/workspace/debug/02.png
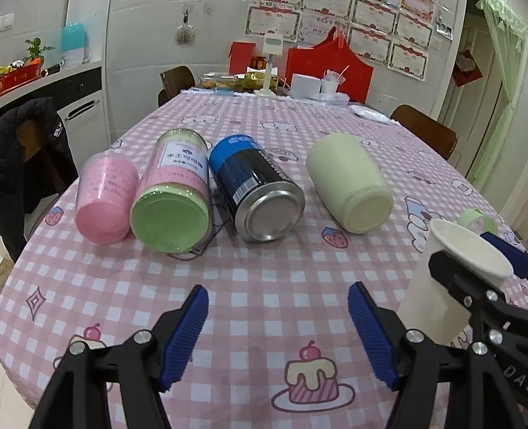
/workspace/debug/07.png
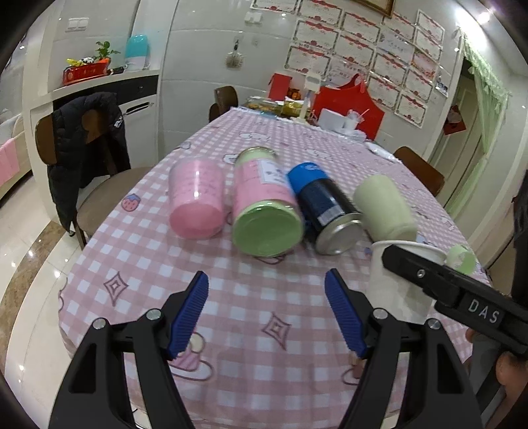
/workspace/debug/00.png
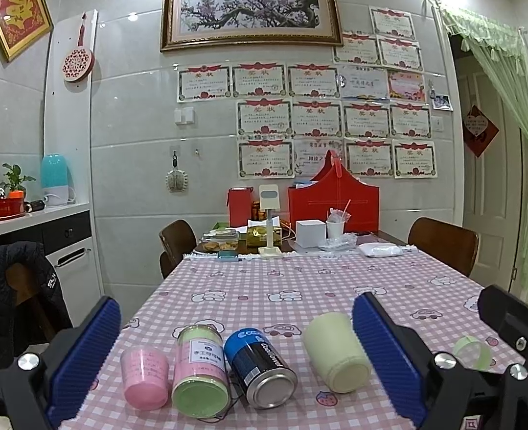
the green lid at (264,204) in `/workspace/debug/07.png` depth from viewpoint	16.6 cm
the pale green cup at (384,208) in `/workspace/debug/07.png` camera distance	23.8 cm
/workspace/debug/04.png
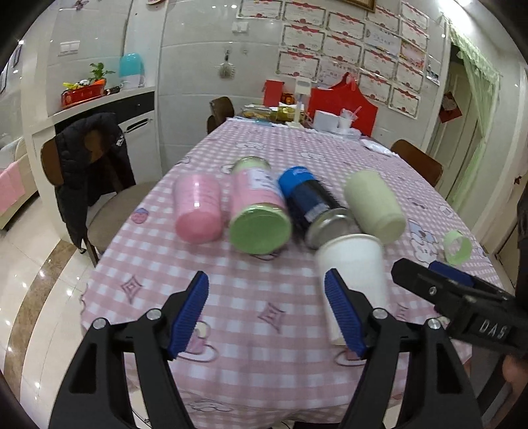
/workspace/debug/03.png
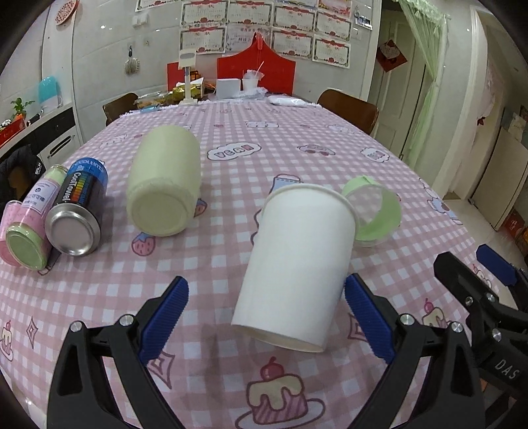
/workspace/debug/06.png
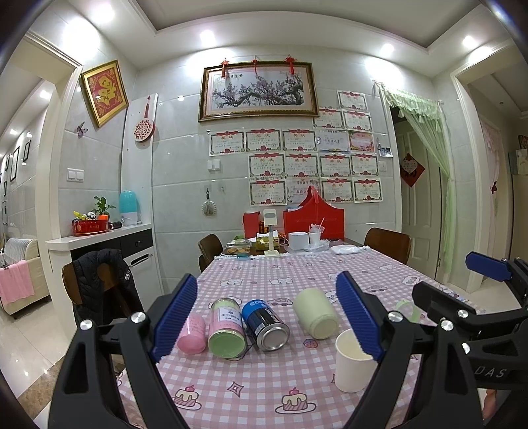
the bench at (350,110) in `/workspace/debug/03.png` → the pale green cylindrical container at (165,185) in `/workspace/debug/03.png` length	88.1 cm
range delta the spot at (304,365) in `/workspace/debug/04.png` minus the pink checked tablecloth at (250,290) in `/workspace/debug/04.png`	-5.6 cm
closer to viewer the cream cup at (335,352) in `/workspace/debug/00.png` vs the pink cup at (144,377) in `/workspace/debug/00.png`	the pink cup
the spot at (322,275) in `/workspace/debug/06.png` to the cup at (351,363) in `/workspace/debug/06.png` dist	53.0 cm
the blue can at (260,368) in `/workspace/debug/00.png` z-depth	32.0 cm
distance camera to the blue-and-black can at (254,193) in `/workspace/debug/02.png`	18.8 cm
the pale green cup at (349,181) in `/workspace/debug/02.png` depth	22.5 cm
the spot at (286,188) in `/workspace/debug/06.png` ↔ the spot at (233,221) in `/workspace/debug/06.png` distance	47.2 cm
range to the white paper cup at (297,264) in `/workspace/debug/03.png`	9.9 cm
